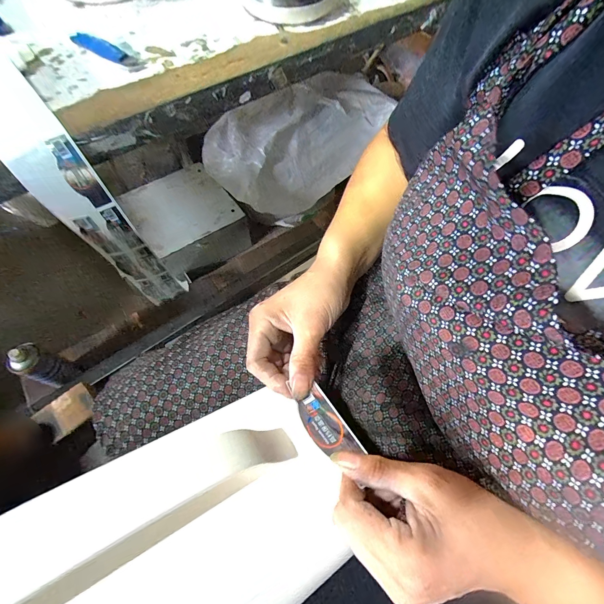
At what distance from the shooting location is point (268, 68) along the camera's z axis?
17.34 inches

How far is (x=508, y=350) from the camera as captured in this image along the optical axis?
6.83 inches

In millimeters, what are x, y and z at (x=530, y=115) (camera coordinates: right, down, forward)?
(120, -98, 165)

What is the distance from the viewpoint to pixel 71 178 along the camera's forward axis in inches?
14.70

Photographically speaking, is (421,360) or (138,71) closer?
(421,360)

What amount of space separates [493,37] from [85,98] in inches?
16.36

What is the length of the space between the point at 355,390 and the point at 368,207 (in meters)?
0.19

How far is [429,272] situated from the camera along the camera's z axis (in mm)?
195

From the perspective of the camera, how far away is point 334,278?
0.27 metres

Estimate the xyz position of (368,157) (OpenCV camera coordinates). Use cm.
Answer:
(7.7, -16.7, 36.1)

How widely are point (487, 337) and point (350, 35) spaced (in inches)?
21.12

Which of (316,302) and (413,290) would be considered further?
(316,302)

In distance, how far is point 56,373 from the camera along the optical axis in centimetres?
66.2

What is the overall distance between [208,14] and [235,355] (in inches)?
30.17

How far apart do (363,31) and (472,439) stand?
597 millimetres

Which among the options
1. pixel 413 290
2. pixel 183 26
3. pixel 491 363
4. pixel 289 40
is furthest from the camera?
pixel 183 26

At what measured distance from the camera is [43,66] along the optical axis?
1.301ft

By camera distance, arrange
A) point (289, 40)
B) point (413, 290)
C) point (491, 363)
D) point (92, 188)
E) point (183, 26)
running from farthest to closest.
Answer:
point (183, 26) → point (289, 40) → point (92, 188) → point (413, 290) → point (491, 363)

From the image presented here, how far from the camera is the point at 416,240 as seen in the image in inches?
8.65

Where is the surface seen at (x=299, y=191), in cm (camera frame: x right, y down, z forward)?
(-0.6, -27.9, 78.9)

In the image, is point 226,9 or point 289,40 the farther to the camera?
point 226,9

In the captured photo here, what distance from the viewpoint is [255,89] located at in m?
0.45

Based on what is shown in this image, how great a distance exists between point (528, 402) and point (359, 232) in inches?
7.84
